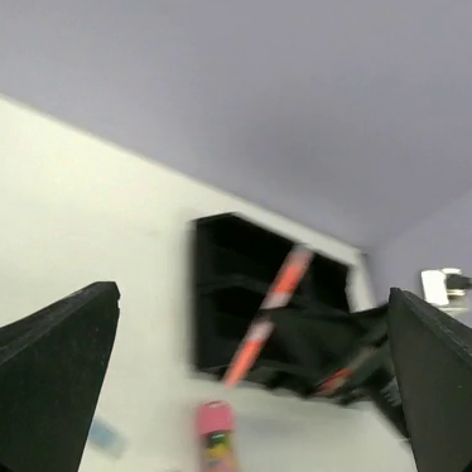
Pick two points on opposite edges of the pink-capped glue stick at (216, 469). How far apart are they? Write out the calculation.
Real span ≈ 4.2 cm
Edges: (201, 470), (238, 468)
Span in the image = √((238 − 201)² + (470 − 468)²) = 37 px
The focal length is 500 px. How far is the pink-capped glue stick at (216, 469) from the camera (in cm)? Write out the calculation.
Distance from the camera = focal length × real span ÷ span in the image = 500 × 4.2 ÷ 37 = 56.8 cm
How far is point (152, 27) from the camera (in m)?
0.616
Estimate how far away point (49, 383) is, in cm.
10.5
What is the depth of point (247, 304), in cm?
72.1
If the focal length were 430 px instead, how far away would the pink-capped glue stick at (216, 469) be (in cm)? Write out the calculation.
Distance from the camera = focal length × real span ÷ span in the image = 430 × 4.2 ÷ 37 = 48.8 cm
